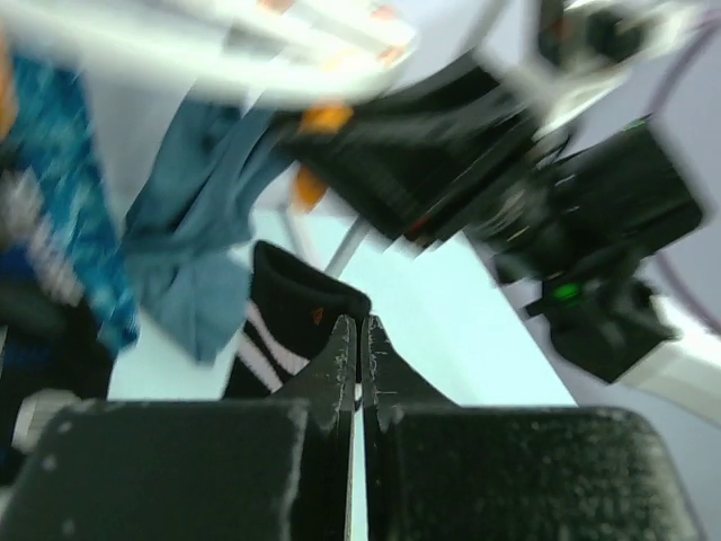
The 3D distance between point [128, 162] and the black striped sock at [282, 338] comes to 0.524 m.
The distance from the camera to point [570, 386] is 0.912 m.
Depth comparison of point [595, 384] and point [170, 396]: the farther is point [595, 384].
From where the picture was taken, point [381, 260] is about 0.843 m away.
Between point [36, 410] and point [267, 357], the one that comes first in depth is point [267, 357].
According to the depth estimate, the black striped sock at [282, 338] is 0.190 m from the camera.
